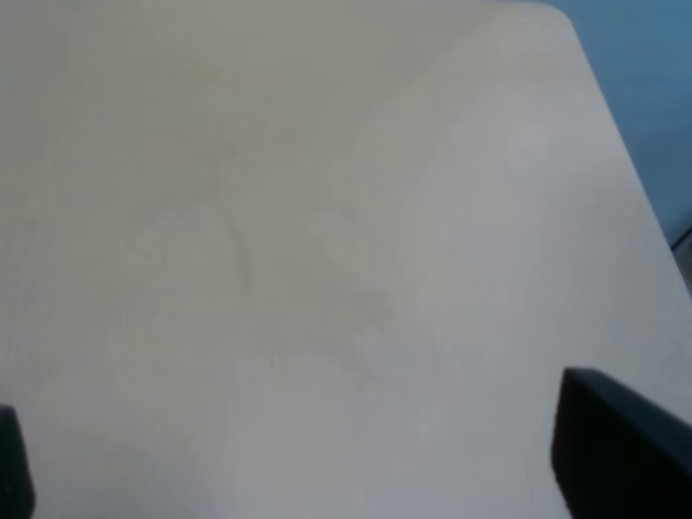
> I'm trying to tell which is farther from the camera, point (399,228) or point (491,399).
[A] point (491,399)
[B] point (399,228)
[B] point (399,228)
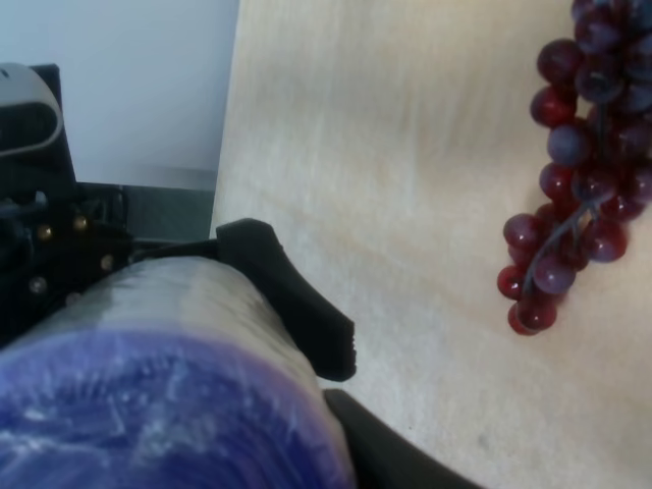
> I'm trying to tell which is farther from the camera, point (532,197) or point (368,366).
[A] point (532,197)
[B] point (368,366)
[B] point (368,366)
